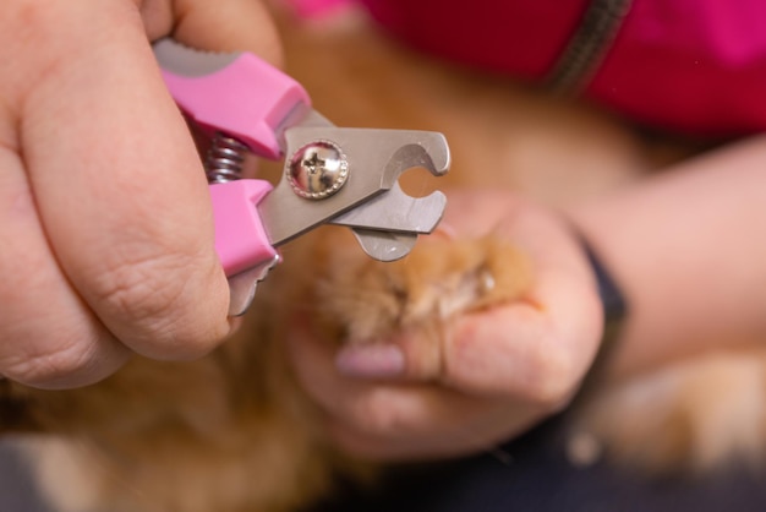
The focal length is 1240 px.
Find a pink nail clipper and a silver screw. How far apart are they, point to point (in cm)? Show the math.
Pink nail clipper: at (308, 167), depth ≈ 23.6 cm
Silver screw: at (318, 170), depth ≈ 23.5 cm
Difference across the image ≈ 0.2 cm
Depth difference = 23.6 − 23.5 = 0.1 cm
Total distance = √(difference across the image² + depth difference²) = √(0.2² + 0.1²) = 0.2 cm
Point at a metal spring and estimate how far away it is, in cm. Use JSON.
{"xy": [224, 159], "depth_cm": 24.2}
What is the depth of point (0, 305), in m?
0.220
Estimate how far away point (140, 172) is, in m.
0.217
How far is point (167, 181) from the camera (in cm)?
22.0
